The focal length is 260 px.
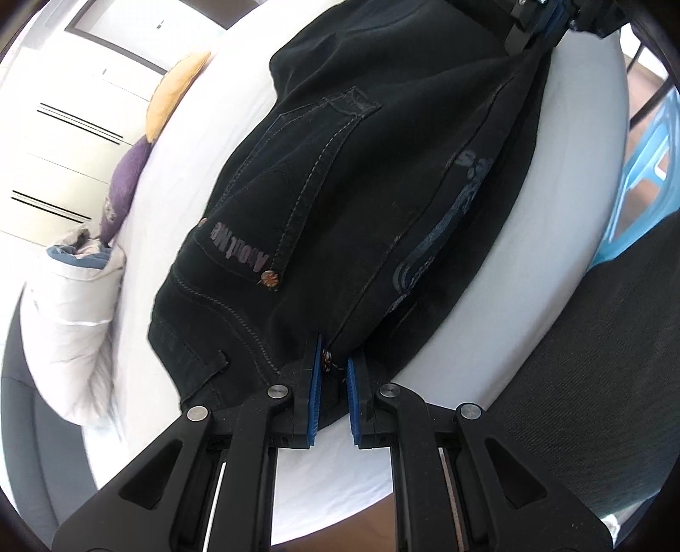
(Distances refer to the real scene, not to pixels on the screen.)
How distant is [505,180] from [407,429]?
0.393ft

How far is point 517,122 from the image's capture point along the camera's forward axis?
0.324ft

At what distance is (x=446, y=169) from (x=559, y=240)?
0.207 ft

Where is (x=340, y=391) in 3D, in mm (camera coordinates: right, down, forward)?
(1, 55, 122)

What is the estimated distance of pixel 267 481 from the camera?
0.155ft

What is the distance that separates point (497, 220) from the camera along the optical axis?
0.109m

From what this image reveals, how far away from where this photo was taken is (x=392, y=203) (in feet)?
0.389

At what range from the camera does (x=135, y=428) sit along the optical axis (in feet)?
1.223

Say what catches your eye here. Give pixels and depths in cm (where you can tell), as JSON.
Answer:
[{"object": "black pants", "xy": [349, 178], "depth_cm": 13.7}, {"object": "white bed", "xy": [204, 139]}]

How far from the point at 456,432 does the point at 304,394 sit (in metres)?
0.051

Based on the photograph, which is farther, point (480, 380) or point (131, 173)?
point (131, 173)

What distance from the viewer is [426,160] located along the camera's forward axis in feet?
0.371

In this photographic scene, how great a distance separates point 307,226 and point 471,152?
0.097m

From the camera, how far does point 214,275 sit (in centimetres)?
15.6

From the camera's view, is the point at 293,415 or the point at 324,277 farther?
the point at 324,277

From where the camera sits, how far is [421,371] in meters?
0.121

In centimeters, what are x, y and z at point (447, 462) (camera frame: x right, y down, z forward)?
(3.1, 5.2, 5.6)
